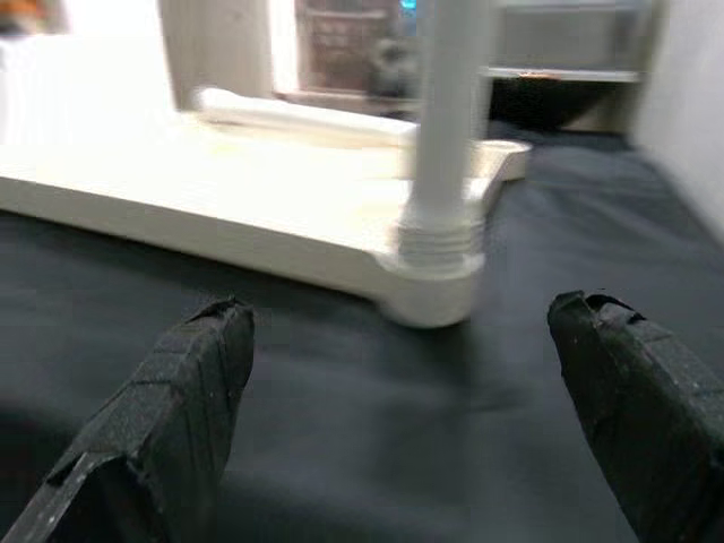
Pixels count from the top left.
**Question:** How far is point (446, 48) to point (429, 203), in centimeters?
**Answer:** 7.5 centimeters

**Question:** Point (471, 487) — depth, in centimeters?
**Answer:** 17.5 centimeters

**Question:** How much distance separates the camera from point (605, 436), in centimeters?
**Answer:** 8.1 centimeters

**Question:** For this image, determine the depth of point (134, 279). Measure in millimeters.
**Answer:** 313 millimeters

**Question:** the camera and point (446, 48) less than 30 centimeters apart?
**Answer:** yes

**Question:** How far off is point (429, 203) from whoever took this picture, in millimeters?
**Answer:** 245 millimeters

